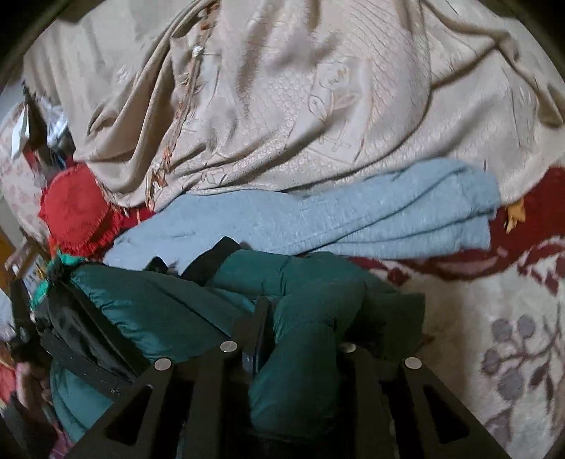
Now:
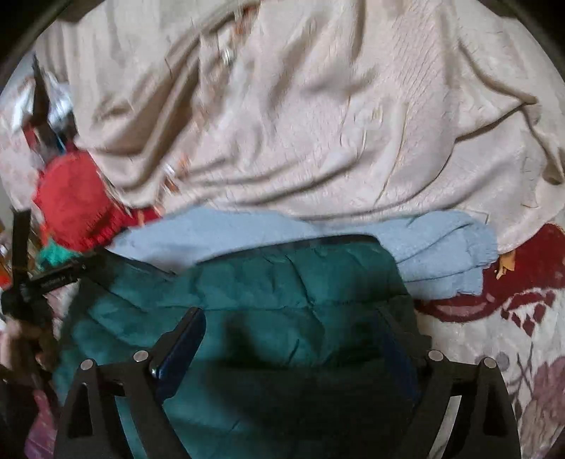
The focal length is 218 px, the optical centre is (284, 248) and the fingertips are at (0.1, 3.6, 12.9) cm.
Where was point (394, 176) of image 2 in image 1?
[371, 131]
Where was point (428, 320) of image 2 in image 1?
[427, 279]
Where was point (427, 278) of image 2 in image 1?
[420, 231]
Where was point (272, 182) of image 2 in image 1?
[248, 158]
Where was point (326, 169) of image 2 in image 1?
[298, 135]
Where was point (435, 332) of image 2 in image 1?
[436, 292]
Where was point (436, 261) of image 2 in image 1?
[429, 211]
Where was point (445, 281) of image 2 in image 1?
[443, 233]
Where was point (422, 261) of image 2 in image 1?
[412, 213]
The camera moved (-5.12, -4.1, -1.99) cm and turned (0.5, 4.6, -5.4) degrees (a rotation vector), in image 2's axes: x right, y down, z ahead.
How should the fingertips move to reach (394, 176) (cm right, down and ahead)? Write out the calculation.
Match in image 1: (371, 131)
Lens distortion: large, but it has little effect on this depth
With the camera's turn undone = (371, 131) rotated by (-0.5, -4.6, 5.4) degrees = (361, 144)
Disparity in x = 361 - 394 = -33 px
Pixels from centre = 361 - 284 = 77 px
Depth = (focal length * move right - pixels from centre * move ahead) / disparity = (218 * (-5.12) - 77 * (-1.99)) / (-33) = (-1116.16 - (-153.23)) / (-33) = -962.93 / (-33) = 29.2 cm
Right of the camera ≈ 17.0 cm
Down from the camera ≈ -11.1 cm
Offset = (right, down, depth) - fingertips = (17.0, -11.1, 29.2) - (0.1, 3.6, 12.9) = (16.9, -14.7, 16.3) cm
Between the fingers? no
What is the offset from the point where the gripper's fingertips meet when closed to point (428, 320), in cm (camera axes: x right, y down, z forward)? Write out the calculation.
Match in image 1: (427, 279)
Lens distortion: too large to triangulate
Depth ≈ 20.7 cm
Right of the camera ≈ 17.1 cm
Down from the camera ≈ 8.5 cm
Offset = (right, down, depth) - fingertips = (17.1, 8.5, 20.7) - (0.1, 3.6, 12.9) = (17.0, 4.9, 7.8) cm
Between the fingers? no
